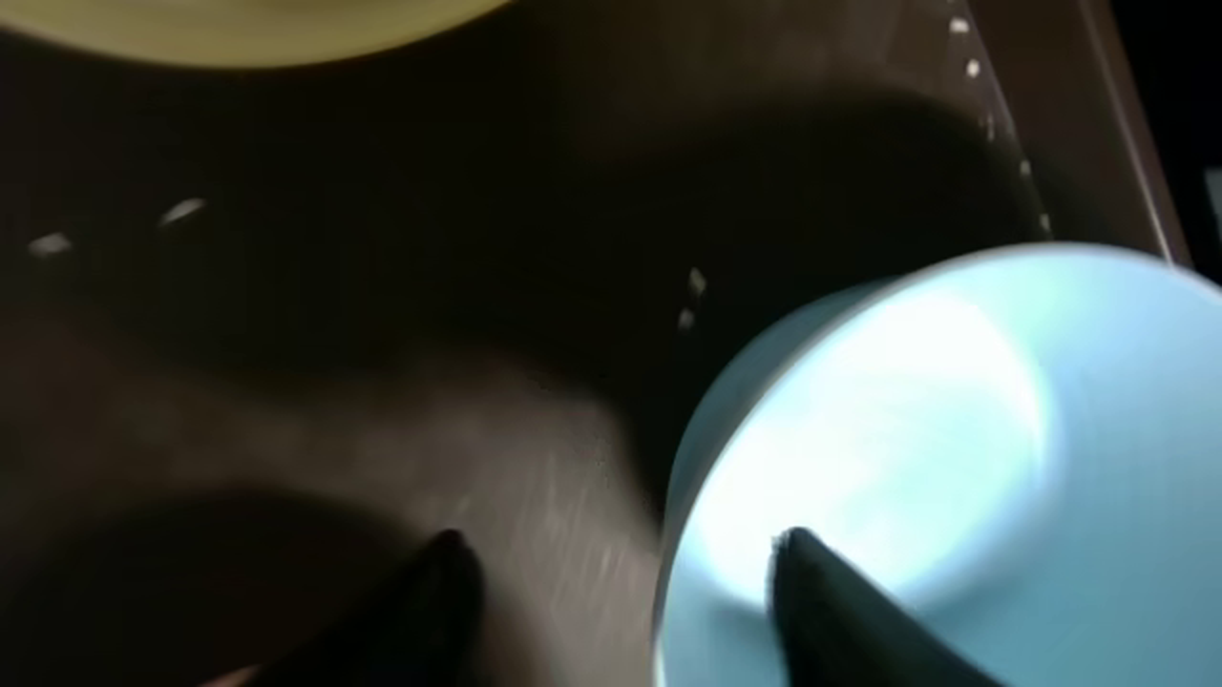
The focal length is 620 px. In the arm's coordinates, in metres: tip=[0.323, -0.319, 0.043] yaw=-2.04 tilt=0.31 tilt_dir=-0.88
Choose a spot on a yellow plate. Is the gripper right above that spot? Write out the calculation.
Yellow plate: at (176, 31)
Going straight down, the gripper lands at: (585, 461)
Error right in the image ~ -0.076 m
Error up in the image ~ 0.085 m
Image right, in the arm's axes = (cos(yaw), sin(yaw)) = (cos(-2.04), sin(-2.04)) = (-0.452, -0.892)
Image up, in the arm's axes = (-sin(yaw), cos(yaw)) = (0.892, -0.452)
Move = error right * image right + error up * image up = -0.076 * (-0.452, -0.892) + 0.085 * (0.892, -0.452) = (0.110, 0.029) m
Target = tip + move = (0.323, -0.319) + (0.110, 0.029) = (0.433, -0.290) m
Length of the move = sqrt(0.110**2 + 0.029**2) = 0.114 m
Lined up (within 0.02 m)? 0.114 >= 0.02, so no
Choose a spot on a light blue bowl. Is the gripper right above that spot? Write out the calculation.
Light blue bowl: at (965, 418)
Going straight down, the gripper lands at: (585, 461)
Error right in the image ~ 0.086 m
Error up in the image ~ 0.010 m
Image right, in the arm's axes = (cos(yaw), sin(yaw)) = (cos(-2.04), sin(-2.04)) = (-0.452, -0.892)
Image up, in the arm's axes = (-sin(yaw), cos(yaw)) = (0.892, -0.452)
Move = error right * image right + error up * image up = 0.086 * (-0.452, -0.892) + 0.010 * (0.892, -0.452) = (-0.030, -0.081) m
Target = tip + move = (0.323, -0.319) + (-0.030, -0.081) = (0.293, -0.400) m
Length of the move = sqrt((-0.030)**2 + (-0.081)**2) = 0.086 m
Lined up (within 0.02 m)? 0.086 >= 0.02, so no
